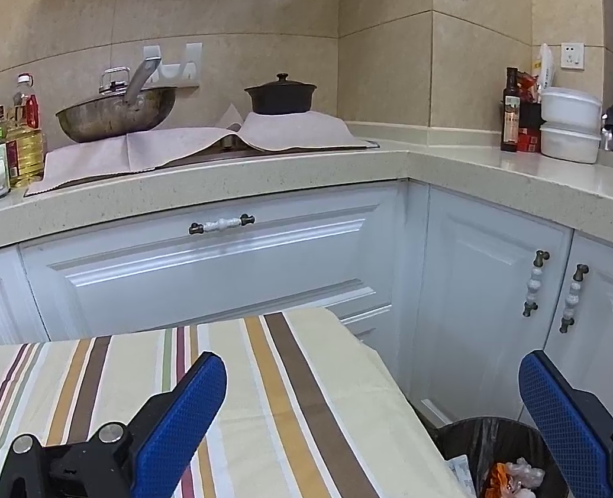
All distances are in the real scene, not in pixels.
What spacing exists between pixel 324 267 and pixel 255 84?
729mm

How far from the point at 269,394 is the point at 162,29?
3.650 ft

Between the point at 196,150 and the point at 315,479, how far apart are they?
1.839ft

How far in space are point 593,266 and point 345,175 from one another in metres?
0.48

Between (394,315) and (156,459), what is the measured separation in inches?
35.30

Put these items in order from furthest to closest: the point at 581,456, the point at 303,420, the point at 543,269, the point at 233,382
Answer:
the point at 543,269 → the point at 233,382 → the point at 303,420 → the point at 581,456

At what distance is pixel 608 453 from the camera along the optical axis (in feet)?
0.17

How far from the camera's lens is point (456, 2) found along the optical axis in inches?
30.08

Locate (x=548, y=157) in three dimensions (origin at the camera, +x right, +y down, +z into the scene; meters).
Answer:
(0.650, -0.261, 0.816)

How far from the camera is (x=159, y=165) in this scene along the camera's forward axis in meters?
0.61

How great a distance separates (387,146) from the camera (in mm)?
833

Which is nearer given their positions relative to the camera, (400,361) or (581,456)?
(581,456)

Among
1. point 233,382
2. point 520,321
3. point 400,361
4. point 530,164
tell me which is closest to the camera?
point 233,382

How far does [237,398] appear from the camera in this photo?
0.40 metres

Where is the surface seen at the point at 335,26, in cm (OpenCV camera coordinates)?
(7.2, -82.4, 117.4)

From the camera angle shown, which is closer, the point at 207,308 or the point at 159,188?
the point at 159,188

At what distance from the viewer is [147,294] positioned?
0.64m

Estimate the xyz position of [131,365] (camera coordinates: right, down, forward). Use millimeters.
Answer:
(-255, 160, 460)

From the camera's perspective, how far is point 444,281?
2.495ft

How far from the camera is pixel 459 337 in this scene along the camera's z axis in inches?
29.17

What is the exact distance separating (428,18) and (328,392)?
899 mm

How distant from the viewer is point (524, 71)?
0.94 metres

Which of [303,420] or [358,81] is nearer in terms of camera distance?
[303,420]
